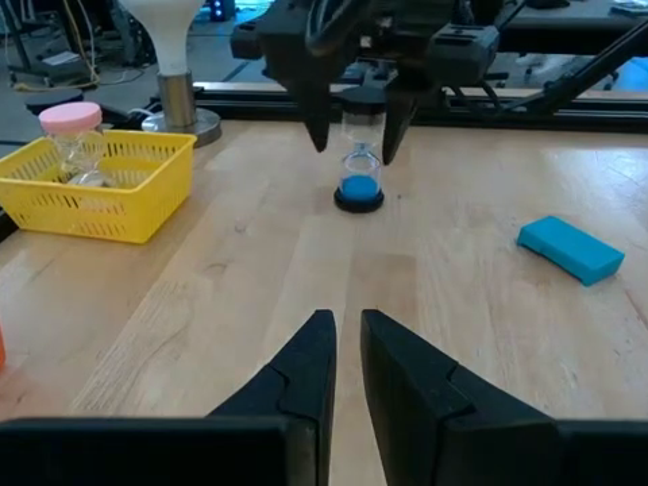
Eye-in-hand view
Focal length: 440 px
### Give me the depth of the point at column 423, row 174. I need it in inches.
17.9 in

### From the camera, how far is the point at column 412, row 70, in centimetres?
29.0 cm

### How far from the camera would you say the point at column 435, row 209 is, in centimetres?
39.6 cm

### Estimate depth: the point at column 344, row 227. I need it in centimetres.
37.4 cm

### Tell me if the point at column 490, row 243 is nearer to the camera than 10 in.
No

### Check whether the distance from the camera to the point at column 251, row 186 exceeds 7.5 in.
Yes

